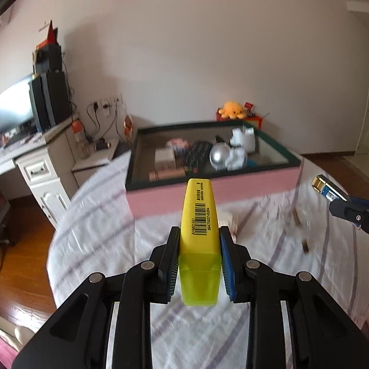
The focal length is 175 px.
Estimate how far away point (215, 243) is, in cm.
9.9
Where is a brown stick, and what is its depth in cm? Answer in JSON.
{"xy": [297, 218], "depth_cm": 21.3}
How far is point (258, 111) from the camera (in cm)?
140.8
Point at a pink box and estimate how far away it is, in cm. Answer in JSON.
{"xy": [254, 186], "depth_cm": 25.6}
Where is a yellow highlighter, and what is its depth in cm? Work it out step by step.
Position in the image: (199, 221)
Edge pixels: (179, 242), (220, 242)
Apparent size = 220 - 179 = 41 px
Physical size: about 2.4 cm
Distance from the camera = focal length * physical size / apparent size = 175 * 2.4 / 41 = 10.2 cm
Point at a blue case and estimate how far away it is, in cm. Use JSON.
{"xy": [327, 190], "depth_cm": 15.0}
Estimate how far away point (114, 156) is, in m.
1.069
